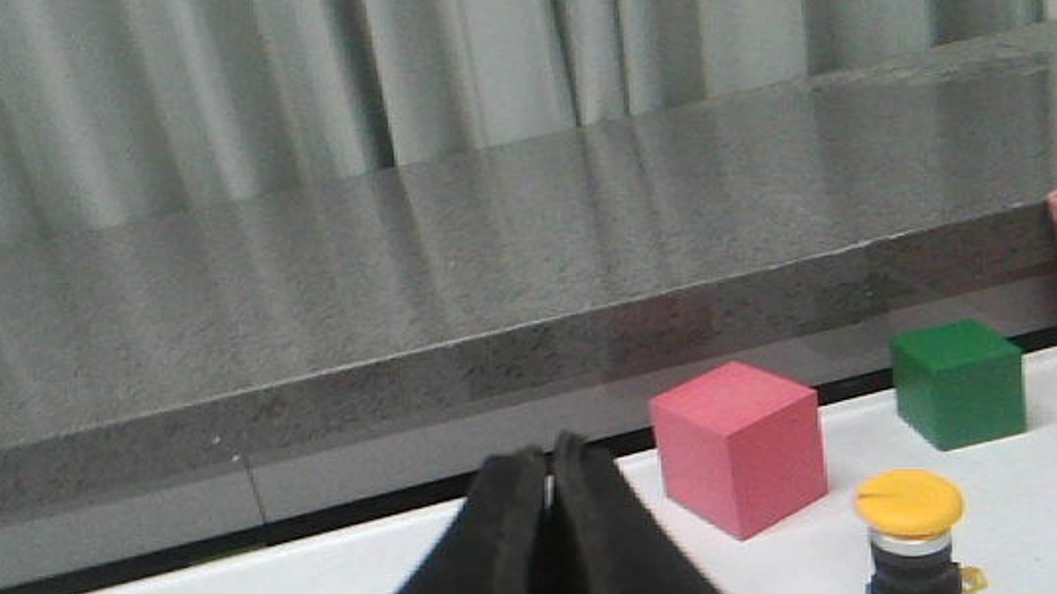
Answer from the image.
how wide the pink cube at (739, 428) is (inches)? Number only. 3.3
